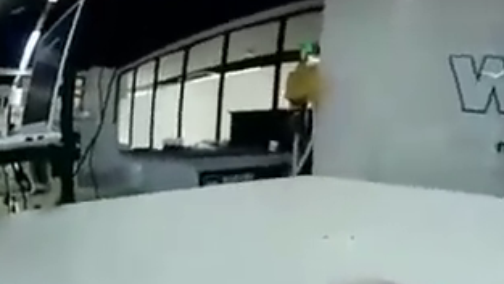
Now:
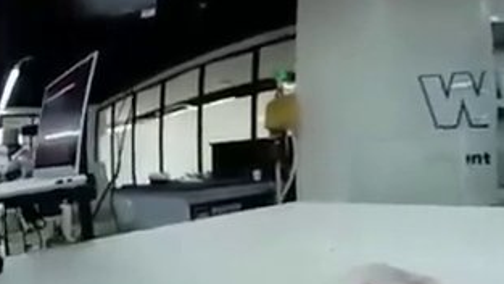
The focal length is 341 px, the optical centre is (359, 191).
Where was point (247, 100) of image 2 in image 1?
[270, 71]
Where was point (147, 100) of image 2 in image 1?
[169, 66]
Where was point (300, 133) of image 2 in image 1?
[320, 106]
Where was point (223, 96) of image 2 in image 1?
[246, 65]
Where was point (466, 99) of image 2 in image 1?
[497, 84]
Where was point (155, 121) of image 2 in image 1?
[176, 87]
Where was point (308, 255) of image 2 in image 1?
[296, 244]
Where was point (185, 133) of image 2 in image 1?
[206, 100]
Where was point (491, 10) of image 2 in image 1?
out of view
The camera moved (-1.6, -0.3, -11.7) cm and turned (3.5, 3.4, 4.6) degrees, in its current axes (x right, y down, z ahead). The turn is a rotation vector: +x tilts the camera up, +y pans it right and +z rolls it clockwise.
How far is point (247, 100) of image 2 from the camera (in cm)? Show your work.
In image 1: (270, 71)
Lens distortion: too large to triangulate
Depth by eye: about 403.5 cm
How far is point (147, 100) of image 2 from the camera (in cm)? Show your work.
In image 1: (169, 66)
Lens distortion: too large to triangulate
Depth by eye: about 466.2 cm
